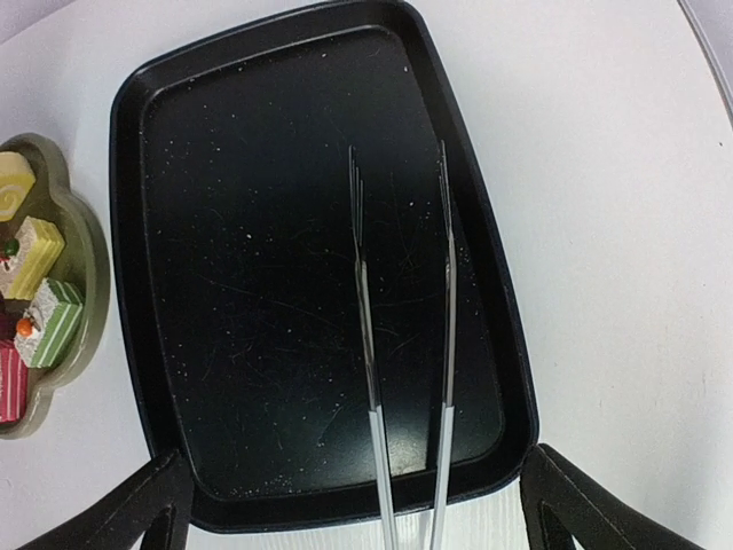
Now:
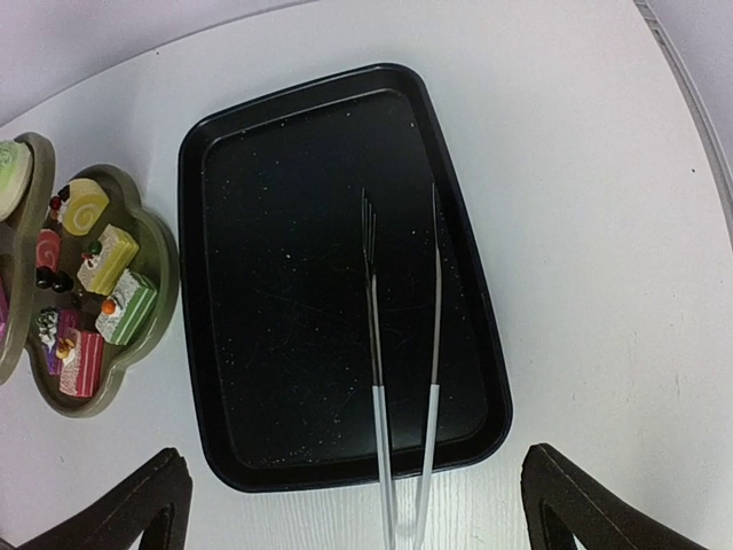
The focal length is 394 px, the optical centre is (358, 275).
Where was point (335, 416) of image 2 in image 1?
[318, 439]
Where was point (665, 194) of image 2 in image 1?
[694, 168]
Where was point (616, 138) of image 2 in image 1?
[642, 100]
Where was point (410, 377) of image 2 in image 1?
[411, 389]
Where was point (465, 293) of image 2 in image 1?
[478, 282]
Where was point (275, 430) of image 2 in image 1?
[244, 456]
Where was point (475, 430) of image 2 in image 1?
[490, 448]
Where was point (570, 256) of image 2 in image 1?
[599, 236]
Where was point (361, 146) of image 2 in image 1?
[341, 94]
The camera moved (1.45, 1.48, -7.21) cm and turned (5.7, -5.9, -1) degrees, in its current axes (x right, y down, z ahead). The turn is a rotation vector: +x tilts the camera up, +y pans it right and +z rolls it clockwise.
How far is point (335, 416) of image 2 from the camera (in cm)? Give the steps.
In image 1: (318, 439)
Lens distortion: too large to triangulate
Depth: about 29.3 cm
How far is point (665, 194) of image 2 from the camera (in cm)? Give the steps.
In image 1: (694, 168)
Lens distortion: too large to triangulate
Depth: about 27.9 cm
